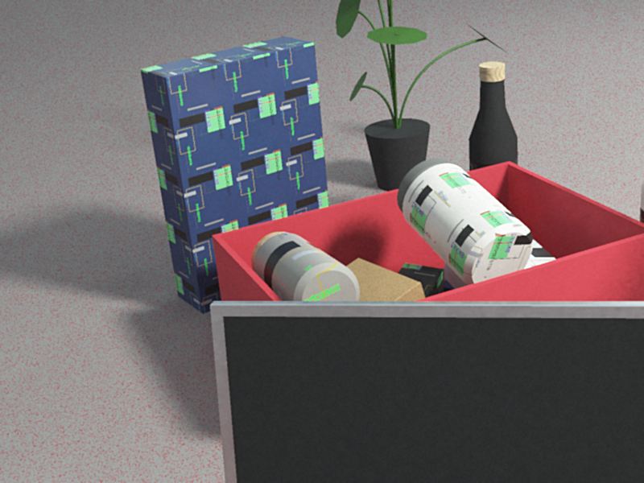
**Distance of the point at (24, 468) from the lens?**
It's about 87.4 centimeters away.

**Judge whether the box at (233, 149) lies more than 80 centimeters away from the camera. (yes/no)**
Yes.

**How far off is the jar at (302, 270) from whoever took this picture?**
Roughly 86.7 centimeters.

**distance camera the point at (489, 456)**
Around 65.7 centimeters.

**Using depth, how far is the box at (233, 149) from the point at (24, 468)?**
About 41.3 centimeters, straight-line.

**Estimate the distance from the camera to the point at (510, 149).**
That's 116.6 centimeters.

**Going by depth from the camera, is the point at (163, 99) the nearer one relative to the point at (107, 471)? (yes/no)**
No.

